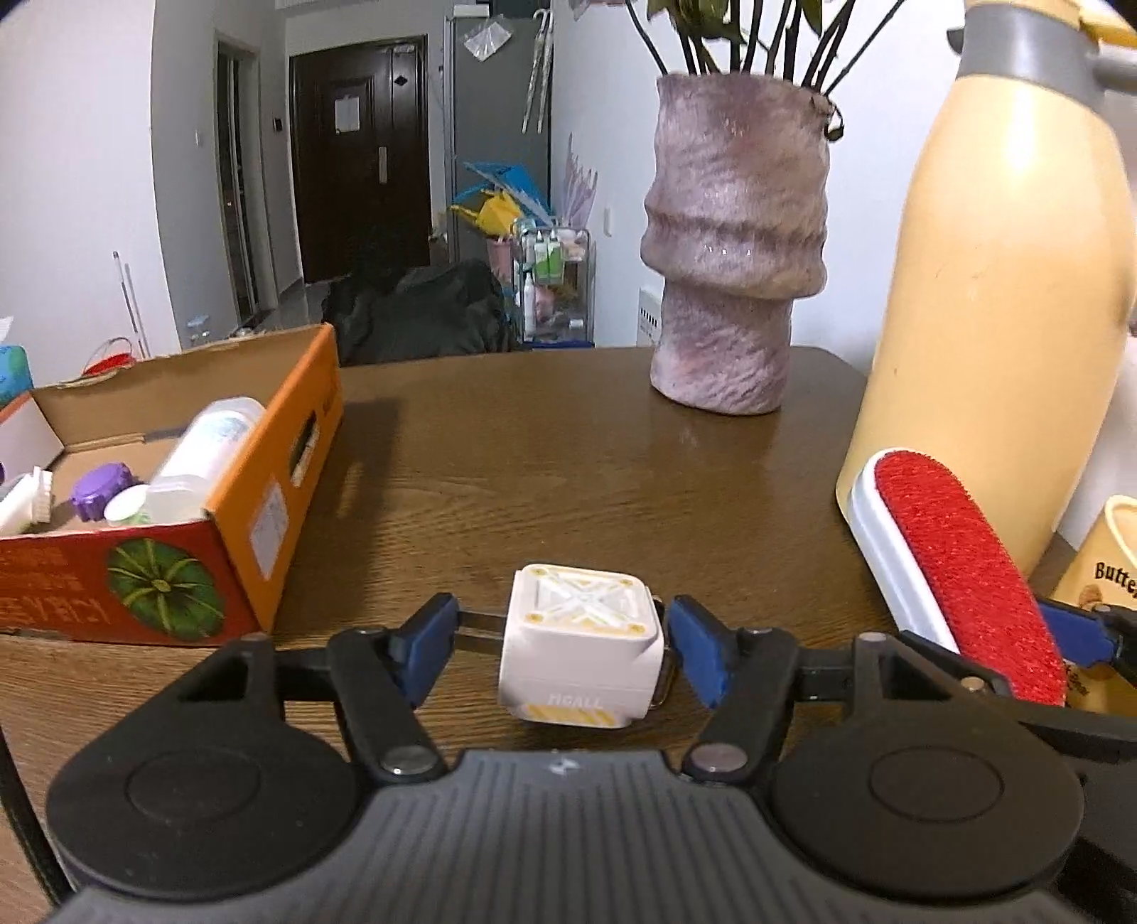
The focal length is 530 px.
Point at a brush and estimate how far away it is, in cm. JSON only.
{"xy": [953, 561], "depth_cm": 14.7}
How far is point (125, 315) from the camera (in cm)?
194.3
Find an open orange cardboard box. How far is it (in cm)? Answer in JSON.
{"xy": [283, 455], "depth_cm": 23.3}
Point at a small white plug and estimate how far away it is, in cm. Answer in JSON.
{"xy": [580, 643], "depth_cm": 12.7}
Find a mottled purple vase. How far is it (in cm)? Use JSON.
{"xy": [732, 262], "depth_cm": 30.6}
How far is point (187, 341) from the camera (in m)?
2.233
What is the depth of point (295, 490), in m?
0.249
